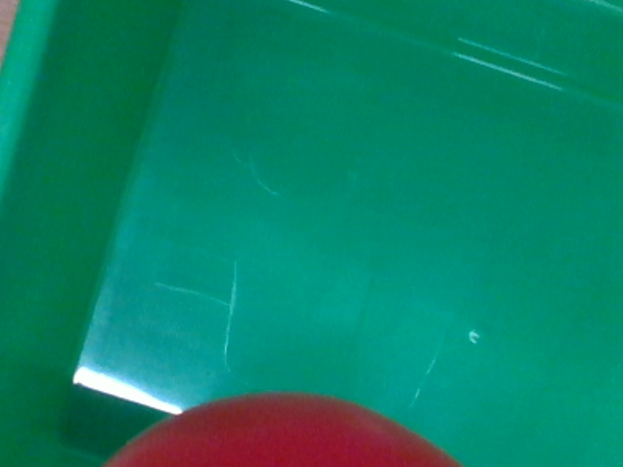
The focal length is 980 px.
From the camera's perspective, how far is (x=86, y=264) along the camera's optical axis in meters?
0.426

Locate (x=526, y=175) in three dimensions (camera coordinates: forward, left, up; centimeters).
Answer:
(43.9, -9.5, 2.6)

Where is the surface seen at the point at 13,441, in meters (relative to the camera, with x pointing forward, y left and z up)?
(0.422, 0.127, -0.089)

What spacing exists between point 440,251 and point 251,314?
0.091 metres

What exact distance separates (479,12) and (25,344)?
8.47 inches

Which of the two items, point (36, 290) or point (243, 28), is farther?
point (243, 28)

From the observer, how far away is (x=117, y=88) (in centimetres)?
38.2

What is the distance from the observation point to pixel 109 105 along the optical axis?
1.252 feet

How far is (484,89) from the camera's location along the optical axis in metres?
0.431

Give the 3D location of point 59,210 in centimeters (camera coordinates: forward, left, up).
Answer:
(37.0, 9.5, 0.9)

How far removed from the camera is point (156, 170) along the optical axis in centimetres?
43.9

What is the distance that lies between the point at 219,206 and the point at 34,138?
0.438ft

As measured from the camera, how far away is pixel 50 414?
45.3 cm

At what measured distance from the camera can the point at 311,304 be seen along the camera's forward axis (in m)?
0.453

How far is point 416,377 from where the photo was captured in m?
0.460

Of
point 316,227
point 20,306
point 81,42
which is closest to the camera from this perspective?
point 81,42

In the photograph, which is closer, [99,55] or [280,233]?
[99,55]

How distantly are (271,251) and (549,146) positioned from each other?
0.132 m

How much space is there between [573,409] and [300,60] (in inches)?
8.04

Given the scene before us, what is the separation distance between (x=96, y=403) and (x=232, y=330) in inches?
2.89

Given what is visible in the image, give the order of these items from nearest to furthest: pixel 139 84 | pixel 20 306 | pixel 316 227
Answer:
pixel 20 306 → pixel 139 84 → pixel 316 227

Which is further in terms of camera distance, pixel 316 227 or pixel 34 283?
pixel 316 227

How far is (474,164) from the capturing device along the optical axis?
1.437 ft
